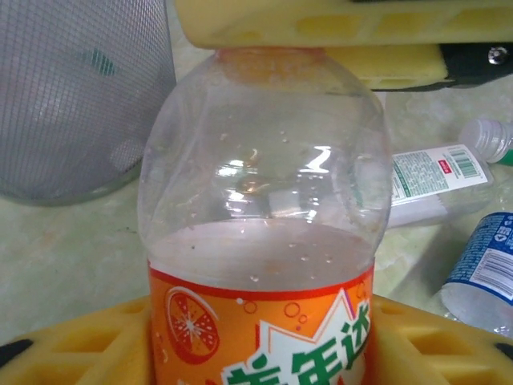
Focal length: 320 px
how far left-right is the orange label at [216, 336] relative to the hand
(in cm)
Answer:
For the orange label: 0.8 centimeters to the left.
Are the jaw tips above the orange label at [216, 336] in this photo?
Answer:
Yes.
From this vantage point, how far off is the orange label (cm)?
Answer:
It's about 5.9 centimeters away.
